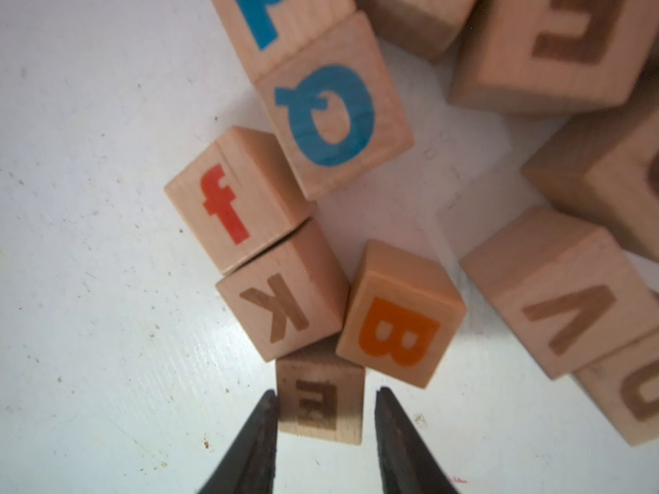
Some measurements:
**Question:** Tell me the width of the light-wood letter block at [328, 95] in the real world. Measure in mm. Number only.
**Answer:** 30

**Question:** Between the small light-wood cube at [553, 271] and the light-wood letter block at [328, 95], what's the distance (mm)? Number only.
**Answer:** 69

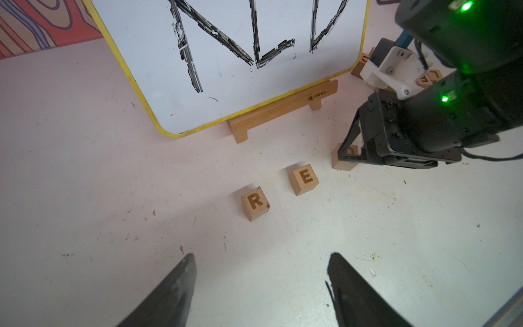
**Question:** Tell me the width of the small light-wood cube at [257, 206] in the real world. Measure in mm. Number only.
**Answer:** 30

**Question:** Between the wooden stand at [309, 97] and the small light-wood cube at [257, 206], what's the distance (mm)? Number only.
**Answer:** 175

